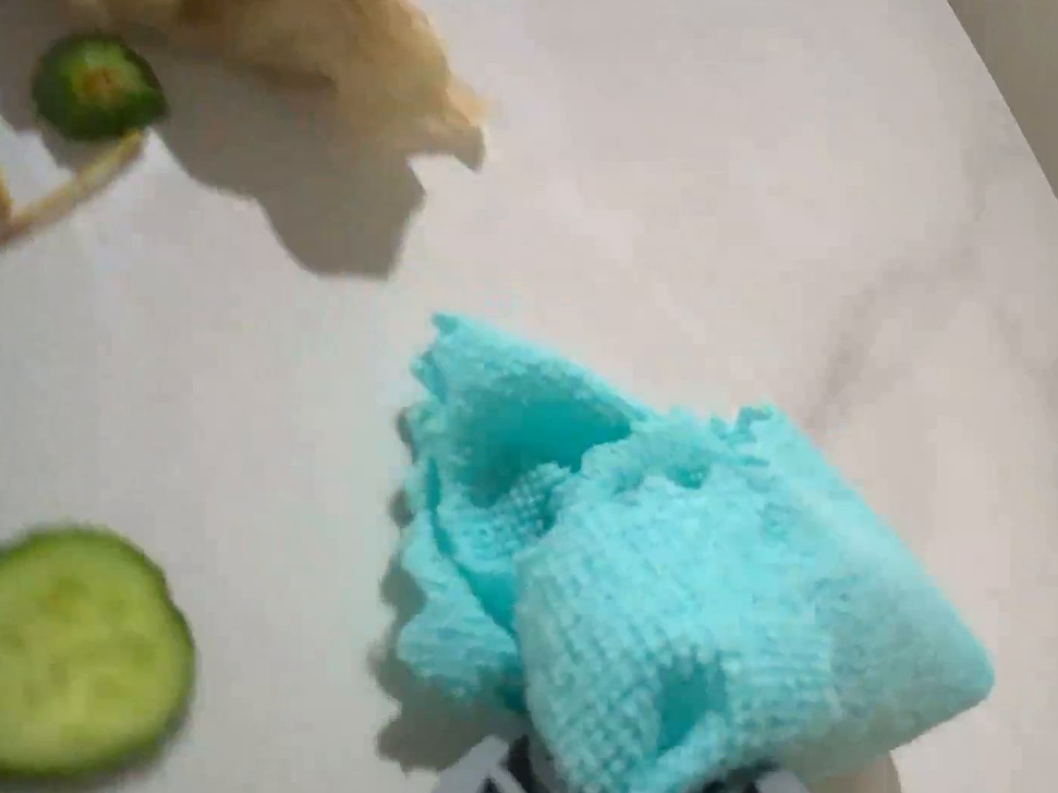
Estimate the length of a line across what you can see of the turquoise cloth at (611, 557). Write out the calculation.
Physical size ≈ 8.2 cm
Edge pixels: (421, 355), (818, 777)
Size in the image = √((818 − 421)² + (777 − 355)²) = 579 px
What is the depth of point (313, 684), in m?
0.10
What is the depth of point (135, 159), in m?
0.10
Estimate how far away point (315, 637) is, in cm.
9.8
